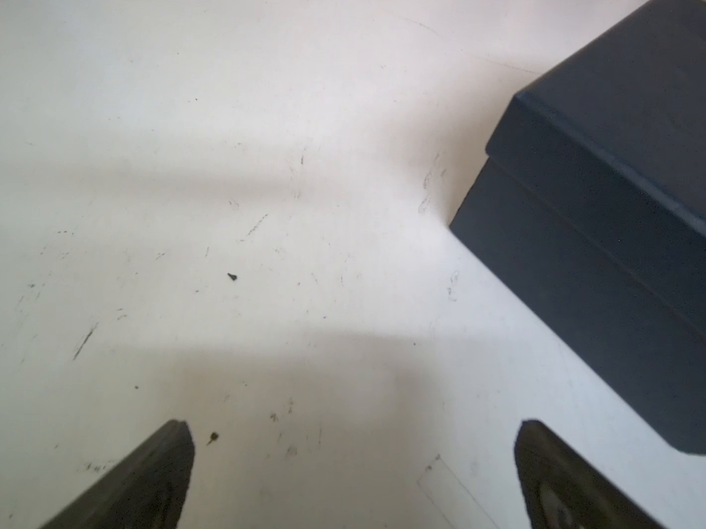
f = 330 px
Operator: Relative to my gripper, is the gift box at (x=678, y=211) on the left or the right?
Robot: In the photo, the gift box at (x=678, y=211) is found to the right of the gripper.
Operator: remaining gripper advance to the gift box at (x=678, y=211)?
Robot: Ignoring sideways offset, the gift box at (x=678, y=211) is ahead of the fingertips along the approach axis by 0.024 metres.
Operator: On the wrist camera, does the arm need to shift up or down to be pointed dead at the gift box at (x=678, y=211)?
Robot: For pointing at the gift box at (x=678, y=211), the required shift in the wrist image is up.
